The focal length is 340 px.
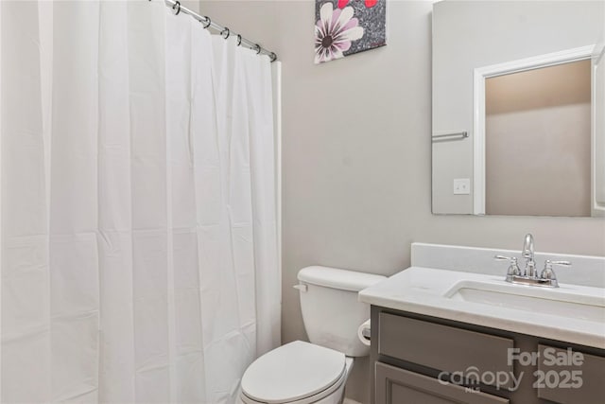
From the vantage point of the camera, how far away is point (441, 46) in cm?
136

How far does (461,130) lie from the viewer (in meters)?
1.33

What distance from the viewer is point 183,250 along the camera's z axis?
134cm

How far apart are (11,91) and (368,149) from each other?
4.17ft

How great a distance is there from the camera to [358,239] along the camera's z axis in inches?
63.2

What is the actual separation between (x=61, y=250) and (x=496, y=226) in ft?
4.85

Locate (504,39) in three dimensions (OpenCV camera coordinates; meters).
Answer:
(0.74, -0.60, 1.24)

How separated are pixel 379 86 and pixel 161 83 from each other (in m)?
0.92

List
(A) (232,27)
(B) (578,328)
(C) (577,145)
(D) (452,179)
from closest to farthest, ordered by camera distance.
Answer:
(B) (578,328) < (C) (577,145) < (D) (452,179) < (A) (232,27)

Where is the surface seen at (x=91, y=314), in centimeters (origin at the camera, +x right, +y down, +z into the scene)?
(-67, 35, 107)

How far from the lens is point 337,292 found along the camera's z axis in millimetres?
1475

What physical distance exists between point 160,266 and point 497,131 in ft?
4.43

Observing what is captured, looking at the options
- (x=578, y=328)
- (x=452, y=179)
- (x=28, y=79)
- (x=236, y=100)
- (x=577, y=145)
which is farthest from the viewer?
(x=236, y=100)

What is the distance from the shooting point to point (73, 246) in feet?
3.40

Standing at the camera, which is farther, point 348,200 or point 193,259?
point 348,200

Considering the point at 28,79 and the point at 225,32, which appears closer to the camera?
the point at 28,79

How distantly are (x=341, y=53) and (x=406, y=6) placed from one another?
0.34m

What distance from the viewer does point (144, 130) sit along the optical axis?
120cm

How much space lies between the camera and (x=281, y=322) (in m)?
1.91

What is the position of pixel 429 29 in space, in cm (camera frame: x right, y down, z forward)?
(52, -71, 140)

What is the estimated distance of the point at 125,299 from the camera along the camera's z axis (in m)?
1.13

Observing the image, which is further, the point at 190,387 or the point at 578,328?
the point at 190,387

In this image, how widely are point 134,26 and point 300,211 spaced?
108cm
